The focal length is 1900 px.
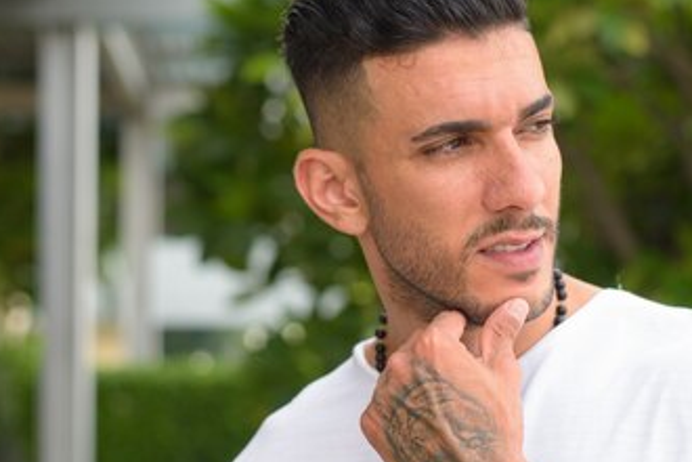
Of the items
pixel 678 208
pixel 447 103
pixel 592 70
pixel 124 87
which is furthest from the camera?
pixel 124 87

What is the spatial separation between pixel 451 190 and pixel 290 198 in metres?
3.41

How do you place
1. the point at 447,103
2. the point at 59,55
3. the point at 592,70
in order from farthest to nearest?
the point at 59,55 → the point at 592,70 → the point at 447,103

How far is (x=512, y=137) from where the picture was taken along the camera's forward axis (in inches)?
55.7

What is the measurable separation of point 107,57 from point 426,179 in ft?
32.2

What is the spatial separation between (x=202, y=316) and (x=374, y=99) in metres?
20.4

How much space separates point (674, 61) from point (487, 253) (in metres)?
2.62

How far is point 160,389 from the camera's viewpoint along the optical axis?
13429mm

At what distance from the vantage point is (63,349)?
807 centimetres

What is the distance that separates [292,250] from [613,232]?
1102 millimetres

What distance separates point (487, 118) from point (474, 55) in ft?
0.17

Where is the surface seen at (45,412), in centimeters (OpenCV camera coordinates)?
(-131, 79, 821)

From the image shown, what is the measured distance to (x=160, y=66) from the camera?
44.1 feet

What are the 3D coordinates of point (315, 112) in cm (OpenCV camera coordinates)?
(-2, -10, 155)

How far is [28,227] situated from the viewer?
14.6 meters

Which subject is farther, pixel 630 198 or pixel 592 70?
pixel 630 198

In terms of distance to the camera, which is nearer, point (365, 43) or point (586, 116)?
point (365, 43)

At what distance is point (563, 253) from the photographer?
4353 millimetres

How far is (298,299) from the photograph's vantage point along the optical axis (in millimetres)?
16856

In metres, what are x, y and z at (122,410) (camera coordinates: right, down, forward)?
(-1.58, 1.27, 13.41)

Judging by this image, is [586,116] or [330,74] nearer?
[330,74]

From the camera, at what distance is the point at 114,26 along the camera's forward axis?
7.93 metres

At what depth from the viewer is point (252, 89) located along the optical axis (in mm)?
5229
